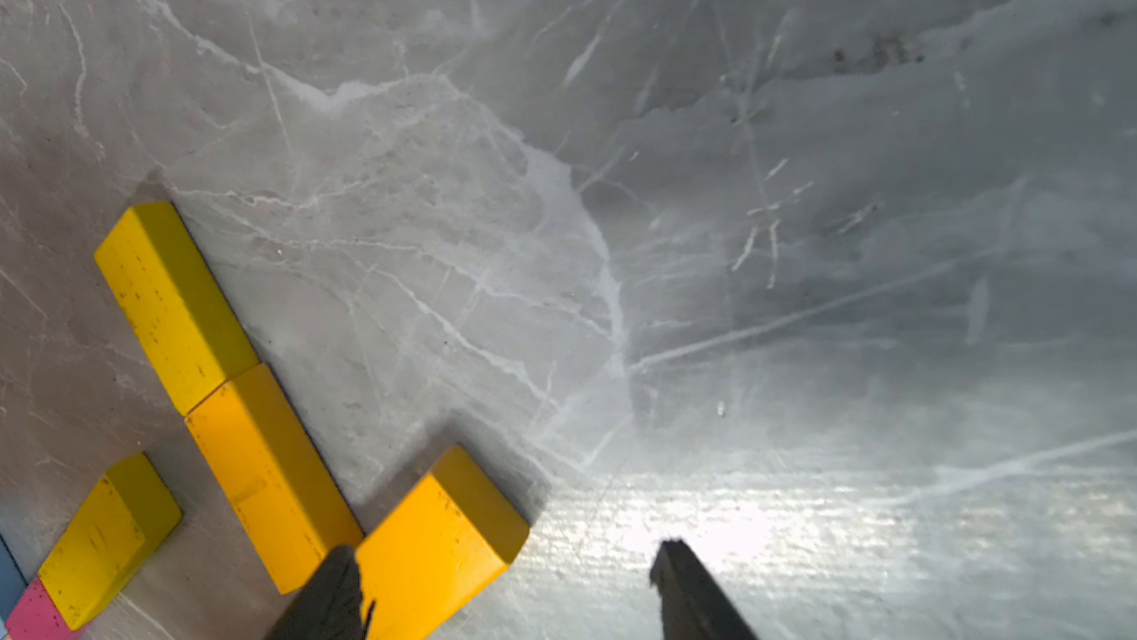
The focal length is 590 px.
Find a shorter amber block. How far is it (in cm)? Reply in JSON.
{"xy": [436, 550], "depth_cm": 15.3}
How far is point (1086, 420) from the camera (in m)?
0.101
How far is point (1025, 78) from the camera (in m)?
0.096
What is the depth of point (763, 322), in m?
0.120
